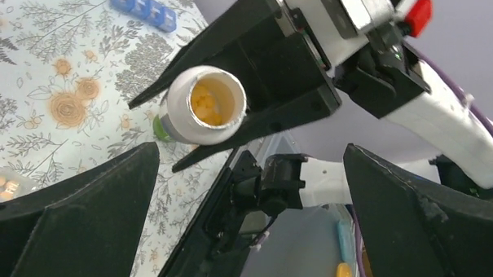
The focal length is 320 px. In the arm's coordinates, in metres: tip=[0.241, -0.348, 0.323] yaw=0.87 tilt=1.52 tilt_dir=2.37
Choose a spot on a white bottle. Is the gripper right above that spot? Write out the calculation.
White bottle: pixel (178, 122)
Going straight down, the gripper lands at: (0, 238)
Error right in the image: about -0.011 m (as if seen from straight overhead; perspective puts the point's pixel right of the landing spot)
Error up in the image: about 0.027 m
Image right, in the arm's axes = (cos(yaw), sin(yaw)) = (cos(0.87), sin(0.87)) = (0.645, 0.764)
Image up, in the arm's axes = (-sin(yaw), cos(yaw)) = (-0.764, 0.645)
Move = error right * image right + error up * image up = -0.011 * (0.645, 0.764) + 0.027 * (-0.764, 0.645) = (-0.028, 0.009) m
New position = tip + move = (0.241, -0.348) + (-0.028, 0.009) = (0.213, -0.339) m
Distance to move = sqrt((-0.028)^2 + 0.009^2) = 0.029 m
Lined up (within 0.02 m)? 0.029 >= 0.02, so no
